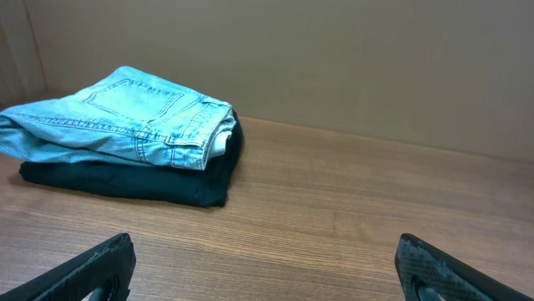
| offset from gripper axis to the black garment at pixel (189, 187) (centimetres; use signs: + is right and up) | -9.9, -12.1 |
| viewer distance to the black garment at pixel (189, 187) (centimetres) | 34.4 |
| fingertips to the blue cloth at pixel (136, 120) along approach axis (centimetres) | 28.2 |
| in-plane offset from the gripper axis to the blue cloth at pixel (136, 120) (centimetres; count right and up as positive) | -18.1, -5.4 |
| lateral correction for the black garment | left |
